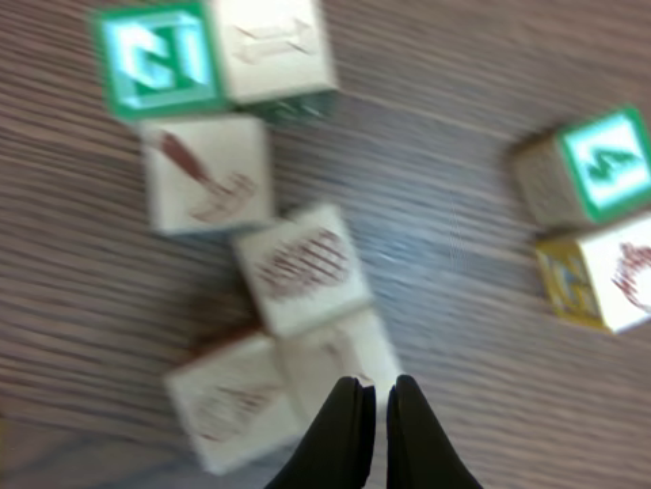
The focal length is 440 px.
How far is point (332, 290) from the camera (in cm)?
12.5
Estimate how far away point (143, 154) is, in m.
0.15
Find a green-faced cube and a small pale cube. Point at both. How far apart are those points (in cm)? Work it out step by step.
Green-faced cube: at (593, 177), depth ≈ 13.6 cm
Small pale cube: at (206, 151), depth ≈ 12.0 cm
Gap across the image ≈ 11.4 cm
Depth gap = 13.6 − 12.0 = 1.6 cm
Straight-line distance = √(gap across the image² + depth gap²) = √(11.4² + 1.6²) = 11.5 cm
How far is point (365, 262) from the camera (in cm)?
15.7
